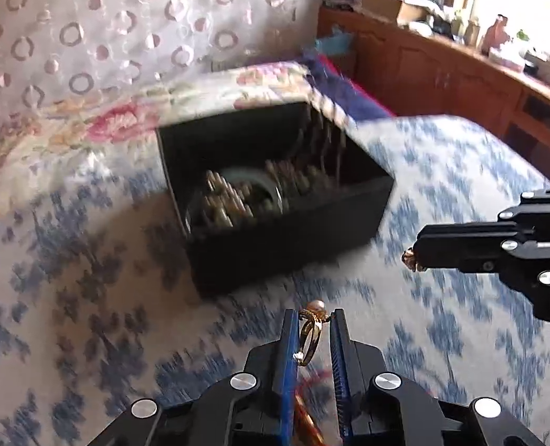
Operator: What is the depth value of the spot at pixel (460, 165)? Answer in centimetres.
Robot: approximately 30.6 cm
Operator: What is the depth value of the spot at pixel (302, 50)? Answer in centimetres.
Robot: approximately 189.0 cm
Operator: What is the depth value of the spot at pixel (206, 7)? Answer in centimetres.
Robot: approximately 161.9 cm
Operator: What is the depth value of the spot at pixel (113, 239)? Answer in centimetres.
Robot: approximately 22.3 cm
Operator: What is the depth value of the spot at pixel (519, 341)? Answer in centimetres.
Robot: approximately 16.0 cm
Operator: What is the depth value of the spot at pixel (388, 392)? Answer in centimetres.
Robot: approximately 6.8 cm
